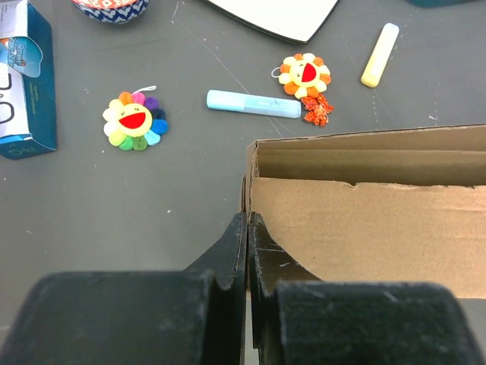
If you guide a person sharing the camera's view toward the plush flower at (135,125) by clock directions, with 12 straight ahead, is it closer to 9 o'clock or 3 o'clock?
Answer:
9 o'clock
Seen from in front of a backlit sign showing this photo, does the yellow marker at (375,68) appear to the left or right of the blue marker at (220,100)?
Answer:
Right
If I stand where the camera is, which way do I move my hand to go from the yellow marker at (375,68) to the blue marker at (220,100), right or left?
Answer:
Left
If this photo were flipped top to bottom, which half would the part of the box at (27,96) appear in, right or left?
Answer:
Left
